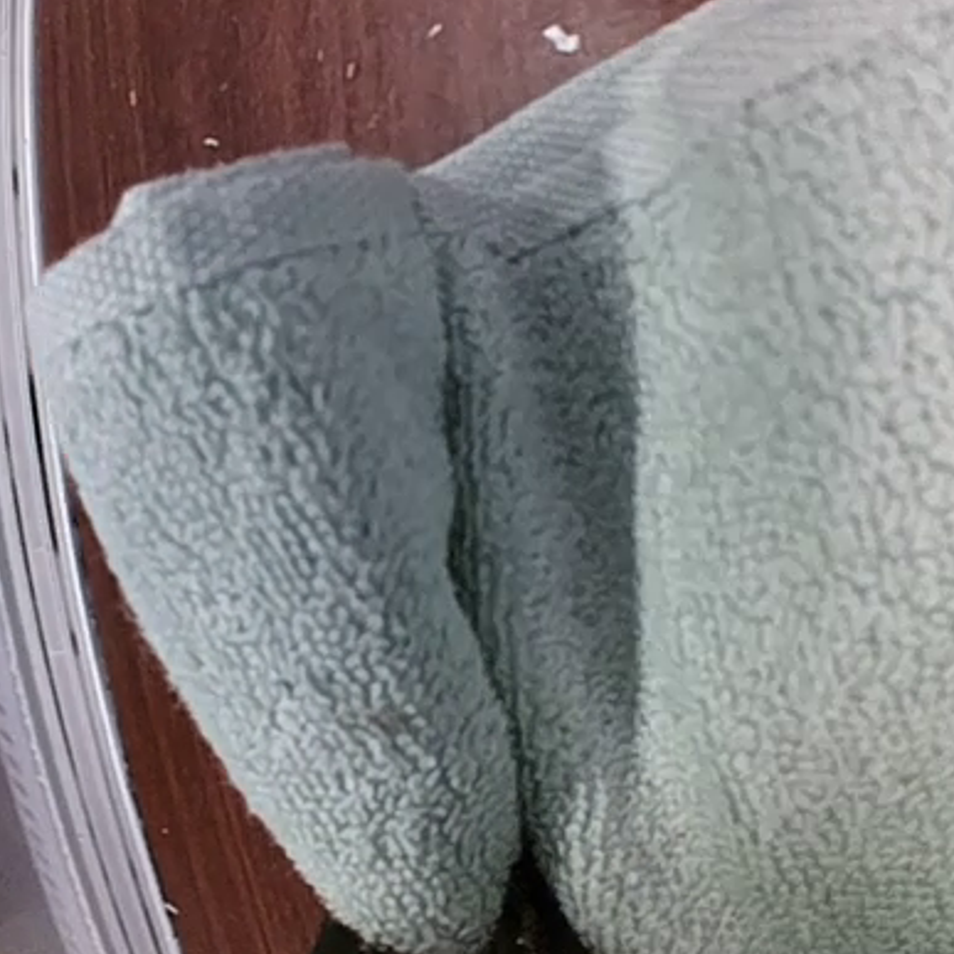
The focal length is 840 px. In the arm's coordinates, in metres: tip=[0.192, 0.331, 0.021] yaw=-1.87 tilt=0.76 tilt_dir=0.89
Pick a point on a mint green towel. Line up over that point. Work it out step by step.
Mint green towel: pixel (679, 489)
Going straight down, the gripper lands at: (530, 836)
Error right in the image ≈ 0.024 m
Error up in the image ≈ 0.054 m
Image right, in the arm's axes = (cos(yaw), sin(yaw)) = (cos(-1.87), sin(-1.87)) = (-0.295, -0.956)
Image up, in the arm's axes = (-sin(yaw), cos(yaw)) = (0.956, -0.295)
Move = error right × image right + error up × image up = 0.024 × (-0.295, -0.956) + 0.054 × (0.956, -0.295) = (0.045, -0.039) m
New position = tip + move = (0.192, 0.331) + (0.045, -0.039) = (0.237, 0.292) m
Distance to move = √(0.045² + (-0.039)²) = 0.060 m
Lined up already (within 0.02 m)? 0.060 ≥ 0.02, so no
